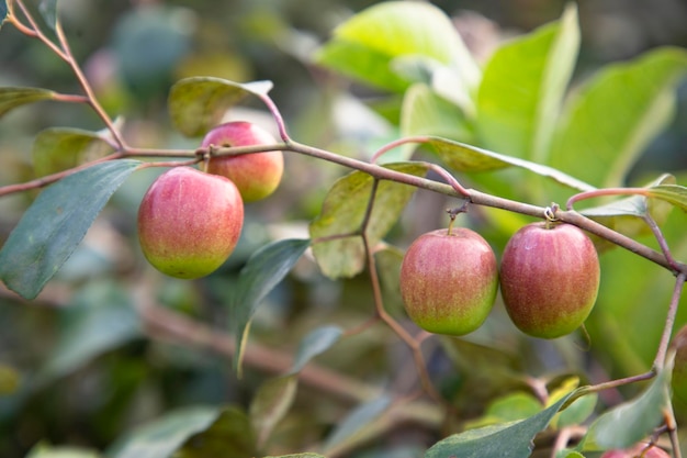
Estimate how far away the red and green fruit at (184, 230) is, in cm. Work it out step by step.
Edge pixels: (189, 166), (189, 279)
Actual size ≈ 3.7 cm
Apparent size = 279 − 166 = 113 px
Focal length ≈ 2590 px
Depth = focal length × actual size ÷ apparent size = 2590 × 3.7 ÷ 113 = 84.8 cm
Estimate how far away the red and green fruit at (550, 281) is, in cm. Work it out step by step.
Edge pixels: (546, 222), (546, 338)
Actual size ≈ 3.8 cm
Apparent size = 338 − 222 = 116 px
Depth = focal length × actual size ÷ apparent size = 2590 × 3.8 ÷ 116 = 84.8 cm
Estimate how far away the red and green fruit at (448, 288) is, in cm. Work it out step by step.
Edge pixels: (457, 227), (457, 336)
Actual size ≈ 3.6 cm
Apparent size = 336 − 227 = 109 px
Depth = focal length × actual size ÷ apparent size = 2590 × 3.6 ÷ 109 = 85.5 cm
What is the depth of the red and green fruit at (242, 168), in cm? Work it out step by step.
Edge pixels: (208, 162), (284, 162)
Actual size ≈ 2.6 cm
Apparent size = 284 − 208 = 76 px
Depth = focal length × actual size ÷ apparent size = 2590 × 2.6 ÷ 76 = 88.6 cm
